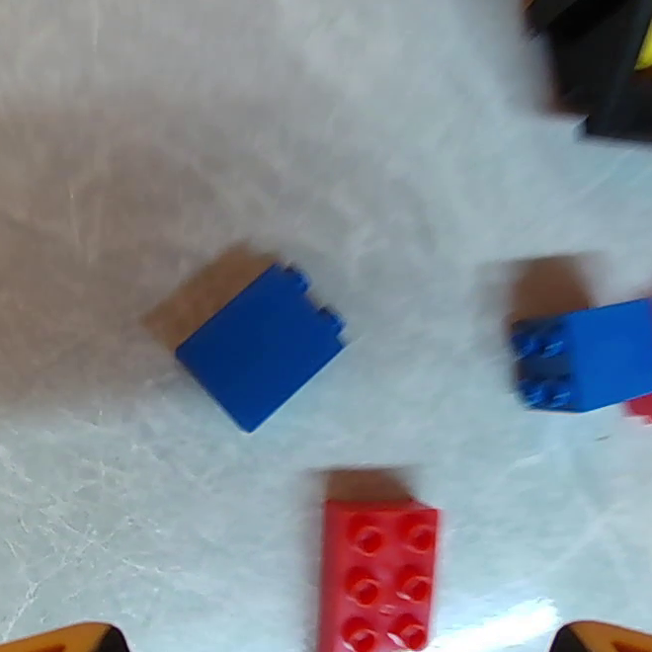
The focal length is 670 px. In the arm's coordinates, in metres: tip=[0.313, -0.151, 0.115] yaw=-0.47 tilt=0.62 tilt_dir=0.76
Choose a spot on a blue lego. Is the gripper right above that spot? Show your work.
Blue lego: pixel (259, 345)
Going straight down, the gripper lands at: (207, 509)
Offset right in the picture: about 0.013 m
Offset up in the picture: about 0.049 m
Picture right, in the arm's axes = (cos(yaw), sin(yaw)) = (cos(-0.47), sin(-0.47)) = (0.892, -0.453)
Picture up, in the arm's axes = (-sin(yaw), cos(yaw)) = (0.453, 0.892)
Move = offset right * picture right + offset up * picture up = 0.013 * (0.892, -0.453) + 0.049 * (0.453, 0.892) = (0.034, 0.038) m
Goal = tip + move = (0.313, -0.151) + (0.034, 0.038) = (0.347, -0.113) m
Distance to move = sqrt(0.034^2 + 0.038^2) = 0.051 m
Lined up (within 0.02 m)? 0.051 >= 0.02, so no
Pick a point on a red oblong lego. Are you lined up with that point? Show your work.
Red oblong lego: pixel (378, 596)
Going straight down, the gripper lands at: (207, 509)
Offset right in the picture: about 0.046 m
Offset up in the picture: about -0.025 m
Picture right, in the arm's axes = (cos(yaw), sin(yaw)) = (cos(-0.47), sin(-0.47)) = (0.892, -0.453)
Picture up, in the arm's axes = (-sin(yaw), cos(yaw)) = (0.453, 0.892)
Move = offset right * picture right + offset up * picture up = 0.046 * (0.892, -0.453) + (-0.025) * (0.453, 0.892) = (0.030, -0.043) m
Goal = tip + move = (0.313, -0.151) + (0.030, -0.043) = (0.343, -0.194) m
Distance to move = sqrt(0.030^2 + (-0.043)^2) = 0.052 m
Lined up (within 0.02 m)? 0.052 >= 0.02, so no
